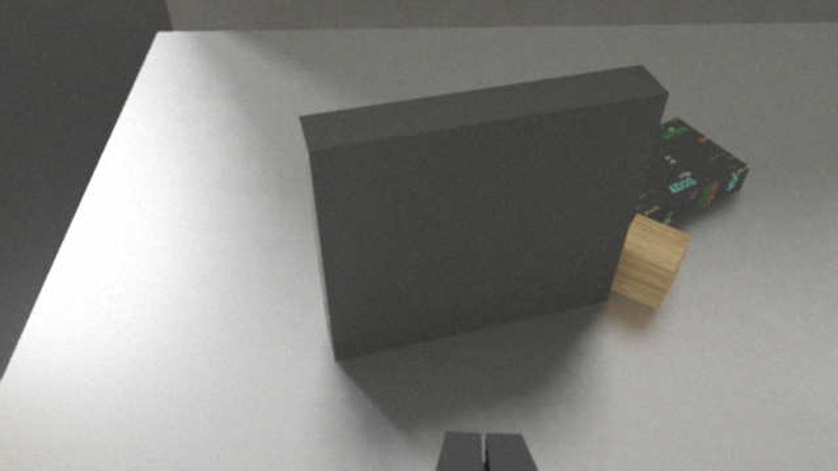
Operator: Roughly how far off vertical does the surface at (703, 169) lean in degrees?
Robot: 90
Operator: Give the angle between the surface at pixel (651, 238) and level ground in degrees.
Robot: 0
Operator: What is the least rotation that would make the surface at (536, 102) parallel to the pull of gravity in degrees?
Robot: 90
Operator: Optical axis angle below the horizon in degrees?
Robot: 44
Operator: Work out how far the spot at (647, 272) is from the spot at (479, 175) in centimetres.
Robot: 17.2
